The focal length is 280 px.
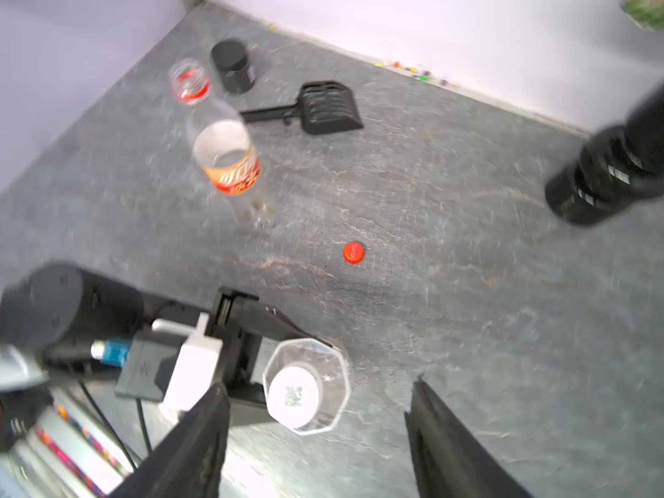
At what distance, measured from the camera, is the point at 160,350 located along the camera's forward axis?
144 millimetres

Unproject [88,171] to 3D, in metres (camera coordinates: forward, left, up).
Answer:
(0.471, 0.437, 0.129)

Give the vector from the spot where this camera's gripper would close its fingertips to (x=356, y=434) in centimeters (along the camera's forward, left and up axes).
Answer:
(24.3, -3.3, -15.7)

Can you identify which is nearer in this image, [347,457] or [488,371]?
[347,457]

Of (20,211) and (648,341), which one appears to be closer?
(648,341)

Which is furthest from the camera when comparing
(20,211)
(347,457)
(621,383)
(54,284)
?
(20,211)

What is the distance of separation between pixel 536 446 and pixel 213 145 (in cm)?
47.1

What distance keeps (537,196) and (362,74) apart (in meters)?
0.373

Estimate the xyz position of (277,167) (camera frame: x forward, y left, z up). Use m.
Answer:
(0.473, 0.095, 0.132)

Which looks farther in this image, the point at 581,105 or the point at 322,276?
the point at 581,105

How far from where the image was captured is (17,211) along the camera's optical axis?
443mm

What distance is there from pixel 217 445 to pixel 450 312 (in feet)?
1.218

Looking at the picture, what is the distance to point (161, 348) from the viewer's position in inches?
5.69

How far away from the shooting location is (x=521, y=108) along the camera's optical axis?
51.4cm

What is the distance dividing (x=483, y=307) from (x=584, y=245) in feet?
0.595

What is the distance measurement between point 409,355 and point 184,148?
48.8 centimetres

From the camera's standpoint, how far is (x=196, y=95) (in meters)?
0.225

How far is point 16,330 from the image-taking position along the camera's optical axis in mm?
177

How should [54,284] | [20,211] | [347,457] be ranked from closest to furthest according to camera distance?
1. [54,284]
2. [347,457]
3. [20,211]

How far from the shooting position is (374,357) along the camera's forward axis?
1.211 ft

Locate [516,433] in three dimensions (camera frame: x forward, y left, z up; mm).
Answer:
(343, -213, -199)

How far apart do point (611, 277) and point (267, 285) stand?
478mm

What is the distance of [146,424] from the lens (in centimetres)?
33.6

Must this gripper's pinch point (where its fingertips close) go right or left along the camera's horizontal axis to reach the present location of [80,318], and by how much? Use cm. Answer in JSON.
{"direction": "left", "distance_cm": 16.5}

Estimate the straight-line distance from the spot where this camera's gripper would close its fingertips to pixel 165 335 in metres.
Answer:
0.109

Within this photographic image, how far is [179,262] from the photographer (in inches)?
16.25

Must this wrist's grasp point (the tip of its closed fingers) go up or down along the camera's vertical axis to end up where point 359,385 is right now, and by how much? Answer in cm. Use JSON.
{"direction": "down", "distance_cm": 11.1}
